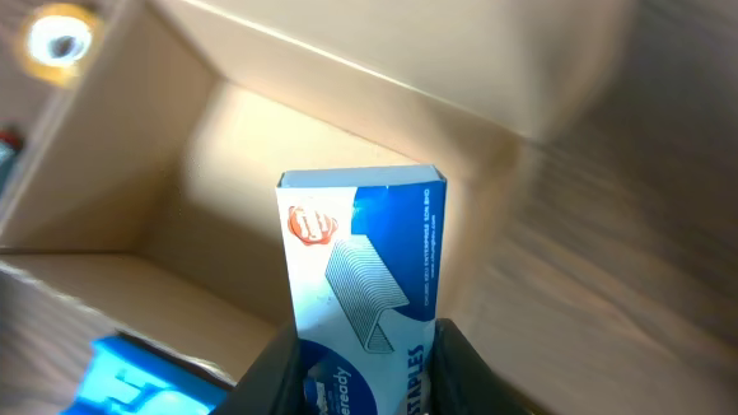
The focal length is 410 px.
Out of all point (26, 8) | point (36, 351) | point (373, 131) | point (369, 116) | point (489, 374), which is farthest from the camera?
point (26, 8)

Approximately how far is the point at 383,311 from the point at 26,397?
30.6 cm

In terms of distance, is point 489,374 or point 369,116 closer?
point 489,374

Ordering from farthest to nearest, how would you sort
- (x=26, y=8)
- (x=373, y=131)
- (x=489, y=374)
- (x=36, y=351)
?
(x=26, y=8) → (x=36, y=351) → (x=373, y=131) → (x=489, y=374)

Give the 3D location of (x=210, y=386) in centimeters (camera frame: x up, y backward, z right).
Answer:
(-10.8, -24.9, -9.6)

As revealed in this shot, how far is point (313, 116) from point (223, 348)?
0.491ft

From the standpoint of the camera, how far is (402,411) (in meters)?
0.084

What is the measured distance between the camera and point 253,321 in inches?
9.65

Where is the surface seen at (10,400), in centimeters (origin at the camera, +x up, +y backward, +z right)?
(-12.3, -26.1, -22.9)

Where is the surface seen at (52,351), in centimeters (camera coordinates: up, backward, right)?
(-9.3, -26.3, -20.4)

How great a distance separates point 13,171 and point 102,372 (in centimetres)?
14.8

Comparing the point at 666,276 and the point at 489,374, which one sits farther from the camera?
the point at 666,276

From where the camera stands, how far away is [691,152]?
0.837 ft

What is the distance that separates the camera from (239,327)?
0.738 ft

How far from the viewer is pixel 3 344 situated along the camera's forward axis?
0.265 metres

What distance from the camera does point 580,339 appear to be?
0.813 feet

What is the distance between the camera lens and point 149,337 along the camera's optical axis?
167mm

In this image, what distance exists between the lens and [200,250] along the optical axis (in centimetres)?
26.4

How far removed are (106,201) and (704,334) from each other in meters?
0.352

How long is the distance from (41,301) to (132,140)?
0.137m

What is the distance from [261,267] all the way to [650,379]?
0.243 m

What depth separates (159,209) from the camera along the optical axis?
0.268 m

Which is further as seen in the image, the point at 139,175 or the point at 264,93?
the point at 264,93
